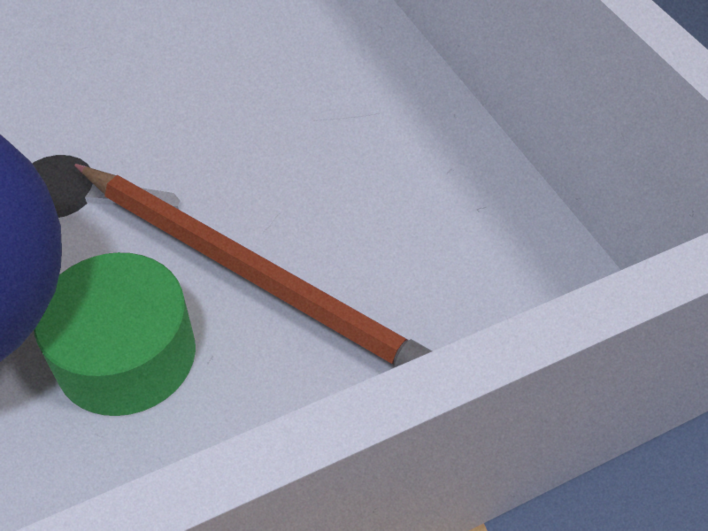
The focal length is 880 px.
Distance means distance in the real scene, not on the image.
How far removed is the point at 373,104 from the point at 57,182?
110mm

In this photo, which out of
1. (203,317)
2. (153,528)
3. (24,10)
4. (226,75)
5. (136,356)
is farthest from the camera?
(24,10)

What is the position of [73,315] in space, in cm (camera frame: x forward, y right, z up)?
(23.0, -7.3, -1.3)

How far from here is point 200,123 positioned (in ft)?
1.002

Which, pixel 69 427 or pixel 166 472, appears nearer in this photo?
pixel 166 472

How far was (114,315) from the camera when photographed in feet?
0.755

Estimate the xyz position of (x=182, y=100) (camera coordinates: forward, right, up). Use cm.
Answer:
(31.2, -6.0, 5.8)

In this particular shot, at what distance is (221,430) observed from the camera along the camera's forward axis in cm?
23.5

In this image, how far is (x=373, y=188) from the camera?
11.32 inches

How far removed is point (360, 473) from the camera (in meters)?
0.162

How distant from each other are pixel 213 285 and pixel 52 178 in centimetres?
6.8

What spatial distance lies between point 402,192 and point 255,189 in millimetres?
48

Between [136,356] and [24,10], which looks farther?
[24,10]

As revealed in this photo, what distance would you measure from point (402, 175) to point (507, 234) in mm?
40

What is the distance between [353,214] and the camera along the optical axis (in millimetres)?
281

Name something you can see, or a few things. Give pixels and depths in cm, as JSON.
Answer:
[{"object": "pencil", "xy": [257, 269], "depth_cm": 25.4}]

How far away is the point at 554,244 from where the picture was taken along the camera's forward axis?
0.274 meters

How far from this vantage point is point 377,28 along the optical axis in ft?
1.106
